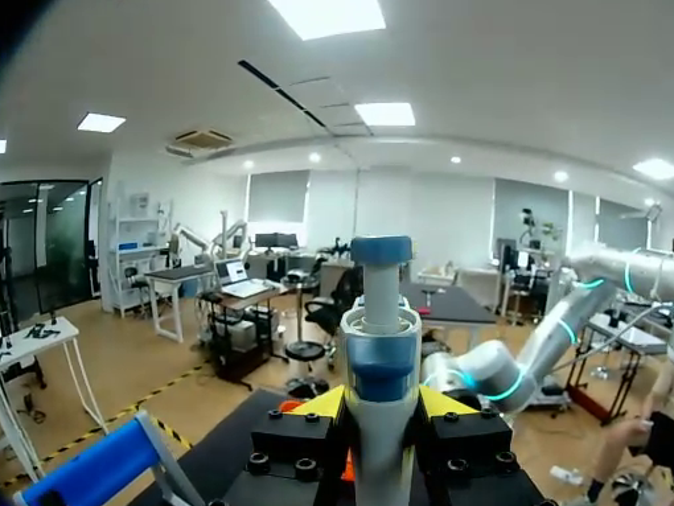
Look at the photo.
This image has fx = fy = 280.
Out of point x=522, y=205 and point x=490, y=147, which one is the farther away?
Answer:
point x=522, y=205
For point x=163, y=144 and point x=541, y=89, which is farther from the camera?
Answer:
point x=163, y=144
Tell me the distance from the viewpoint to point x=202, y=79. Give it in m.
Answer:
2.00 m
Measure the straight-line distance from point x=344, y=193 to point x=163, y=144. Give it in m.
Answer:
3.55 m
